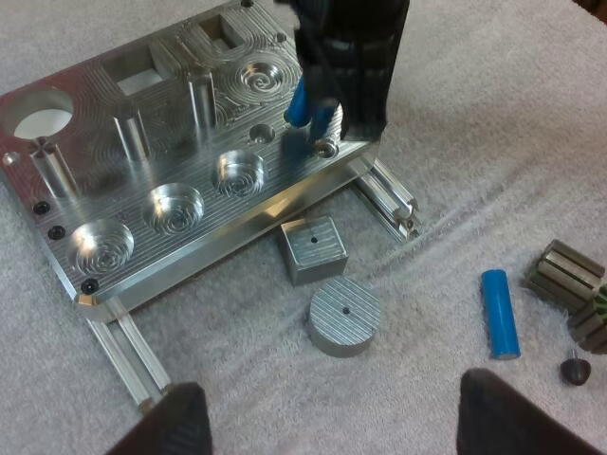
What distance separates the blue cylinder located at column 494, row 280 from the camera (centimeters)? about 43.0 cm
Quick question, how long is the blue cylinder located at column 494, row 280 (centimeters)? about 6.6 cm
